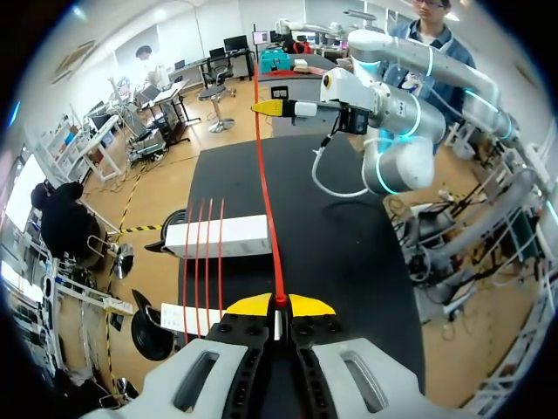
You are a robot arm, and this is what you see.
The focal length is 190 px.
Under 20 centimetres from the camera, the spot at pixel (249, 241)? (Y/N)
N.
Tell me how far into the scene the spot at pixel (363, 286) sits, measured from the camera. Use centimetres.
~44.3 centimetres.
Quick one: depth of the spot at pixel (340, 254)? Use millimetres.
~497 millimetres.
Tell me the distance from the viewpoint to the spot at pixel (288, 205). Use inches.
~23.2 inches.
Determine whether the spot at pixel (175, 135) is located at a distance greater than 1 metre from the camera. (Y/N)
Y.
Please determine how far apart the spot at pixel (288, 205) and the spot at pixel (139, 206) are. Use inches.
~77.3 inches.
